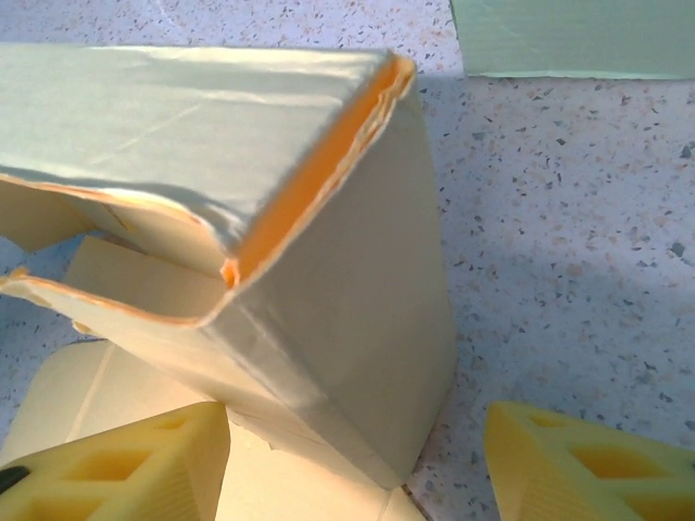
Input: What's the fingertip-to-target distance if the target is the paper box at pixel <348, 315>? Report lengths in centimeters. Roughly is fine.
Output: 4 centimeters
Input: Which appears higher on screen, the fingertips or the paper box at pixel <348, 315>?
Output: the paper box at pixel <348, 315>
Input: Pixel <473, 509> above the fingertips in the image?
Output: no
